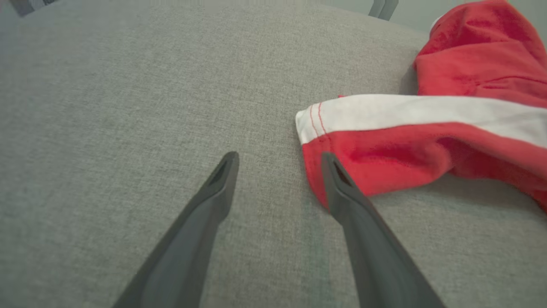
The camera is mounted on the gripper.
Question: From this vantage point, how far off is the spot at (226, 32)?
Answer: 20.0 cm

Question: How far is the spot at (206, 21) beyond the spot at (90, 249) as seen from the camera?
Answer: 11.5 cm

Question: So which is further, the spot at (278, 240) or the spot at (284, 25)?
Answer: The spot at (284, 25)

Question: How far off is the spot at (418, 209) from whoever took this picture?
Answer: 12.6 cm

